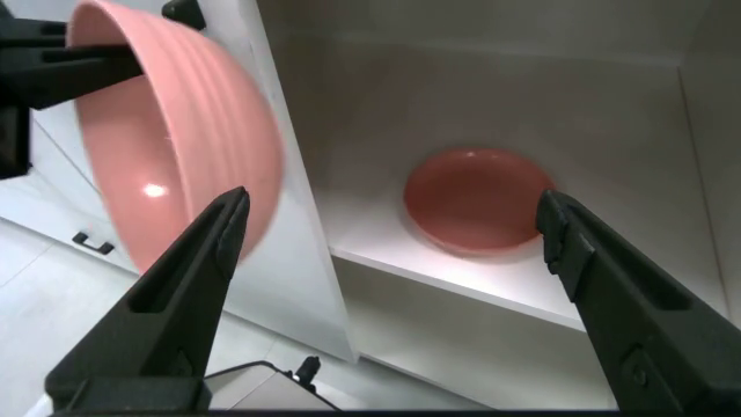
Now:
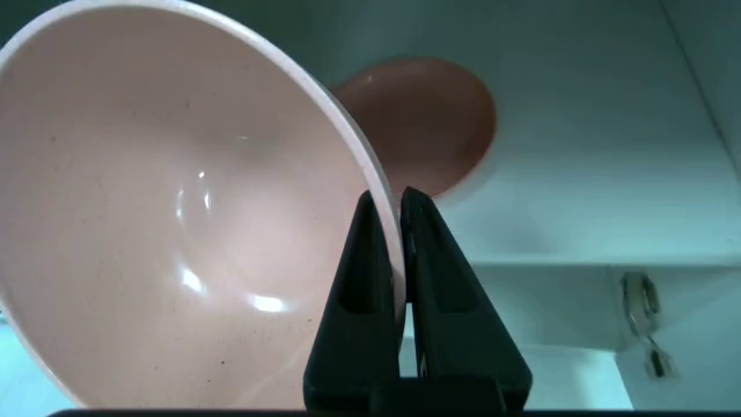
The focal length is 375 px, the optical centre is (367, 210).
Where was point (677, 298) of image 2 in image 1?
hidden
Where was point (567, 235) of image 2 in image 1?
hidden
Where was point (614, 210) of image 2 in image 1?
hidden
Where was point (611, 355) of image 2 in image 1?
out of view
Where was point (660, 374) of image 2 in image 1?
out of view
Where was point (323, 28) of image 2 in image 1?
[440, 103]
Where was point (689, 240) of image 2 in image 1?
hidden
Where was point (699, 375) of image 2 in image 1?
out of view
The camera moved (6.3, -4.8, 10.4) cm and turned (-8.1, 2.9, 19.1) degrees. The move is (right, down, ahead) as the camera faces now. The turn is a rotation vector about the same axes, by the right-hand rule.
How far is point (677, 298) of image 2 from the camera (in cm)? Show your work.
In image 1: hidden, so can't triangulate
Depth ≈ 32.5 cm
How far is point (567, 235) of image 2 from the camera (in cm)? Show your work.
In image 1: hidden, so can't triangulate
Depth ≈ 25.9 cm
